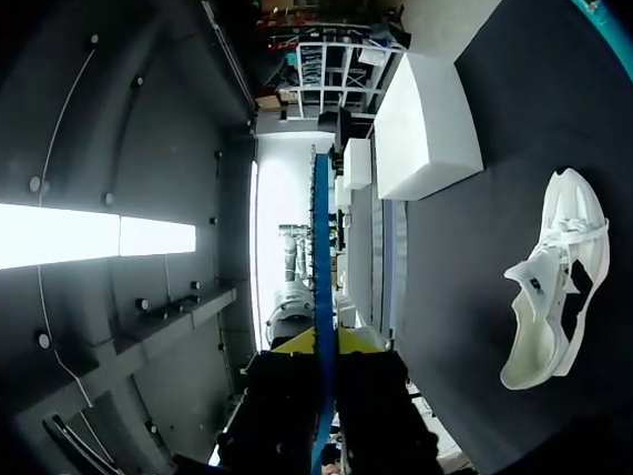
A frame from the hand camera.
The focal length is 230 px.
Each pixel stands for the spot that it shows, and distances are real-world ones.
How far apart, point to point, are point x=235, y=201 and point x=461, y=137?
479.6 cm
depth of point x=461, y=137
37.8 cm
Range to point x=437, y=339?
57.2 cm
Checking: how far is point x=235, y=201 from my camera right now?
469.6 cm
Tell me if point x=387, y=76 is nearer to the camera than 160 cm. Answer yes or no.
no
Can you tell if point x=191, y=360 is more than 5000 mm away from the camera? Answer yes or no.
no
